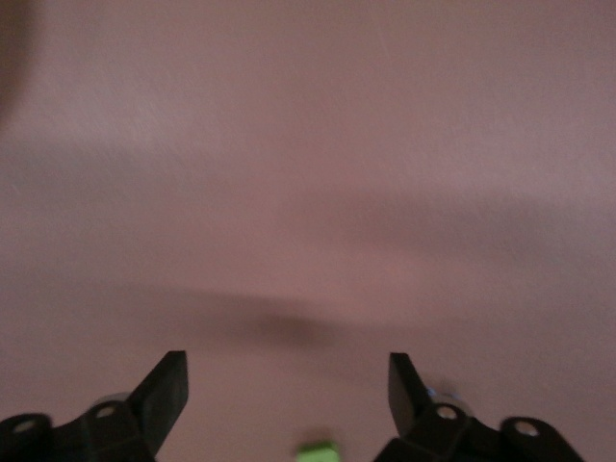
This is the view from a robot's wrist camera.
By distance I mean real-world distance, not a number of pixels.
From the spot at x=391, y=19 to the spot at x=185, y=56 it is 107 millimetres.
Of the two, the spot at x=429, y=381 and the spot at x=391, y=19, the one nearest the camera is the spot at x=391, y=19.
The spot at x=413, y=124 lies at roughly 196 millimetres from the camera.
The distance from the camera to the spot at x=400, y=277 comes out to 210 millimetres.
The distance from the spot at x=413, y=124 to the spot at x=36, y=277 is 226 millimetres.
The camera sees the spot at x=129, y=78 at a depth of 192 millimetres.
